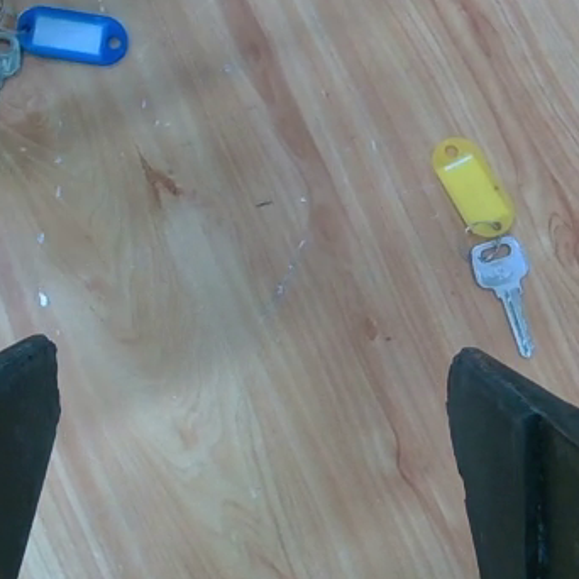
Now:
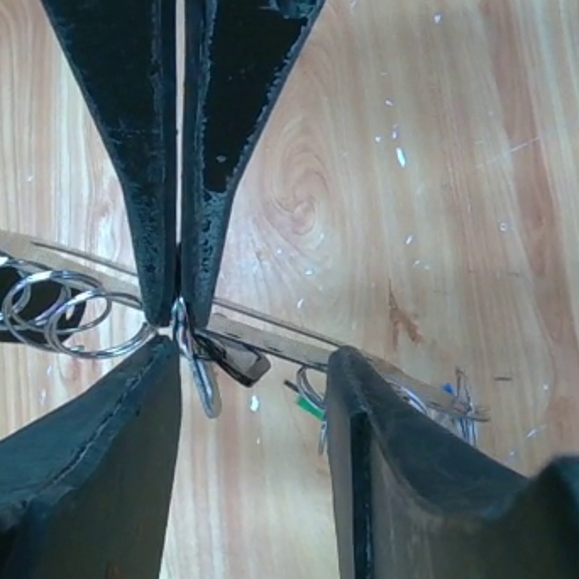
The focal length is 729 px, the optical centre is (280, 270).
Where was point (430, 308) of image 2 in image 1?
[182, 161]
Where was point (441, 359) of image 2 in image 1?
[204, 205]
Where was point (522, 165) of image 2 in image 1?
[228, 6]
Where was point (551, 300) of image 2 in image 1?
[286, 122]
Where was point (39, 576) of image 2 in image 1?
on the gripper
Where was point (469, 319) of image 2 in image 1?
[220, 160]
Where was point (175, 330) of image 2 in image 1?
moved
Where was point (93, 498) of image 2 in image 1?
on the gripper
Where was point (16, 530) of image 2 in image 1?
on the gripper
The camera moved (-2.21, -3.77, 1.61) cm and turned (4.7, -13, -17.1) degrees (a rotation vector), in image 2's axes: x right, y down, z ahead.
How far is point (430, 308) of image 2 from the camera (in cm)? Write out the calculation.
Same point in image 1: (182, 161)
Lens distortion: small
Without the rotation = (182, 161) rotated by (-4.7, 13, 17.1) degrees = (373, 222)
Disparity in y = 222 − 308 = -86 px
Pixels from centre = 222 − 270 = -48 px
Depth = (focal length × move down − pixels from centre × move ahead) ÷ disparity = (729 × (-3.77) − (-48) × 1.61) ÷ (-86) = (-2748.33 − (-77.28)) ÷ (-86) = -2671.05 ÷ (-86) = 31.1 cm
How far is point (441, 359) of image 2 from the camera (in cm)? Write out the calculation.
Same point in image 1: (204, 205)
Lens distortion: small
Without the rotation = (204, 205) rotated by (-4.7, 13, 17.1) degrees = (381, 269)
Disparity in y = 269 − 359 = -90 px
Pixels from centre = 269 − 270 = -1 px
Depth = (focal length × move down − pixels from centre × move ahead) ÷ disparity = (729 × (-3.77) − (-1) × 1.61) ÷ (-90) = (-2748.33 − (-1.61)) ÷ (-90) = -2746.72 ÷ (-90) = 30.5 cm
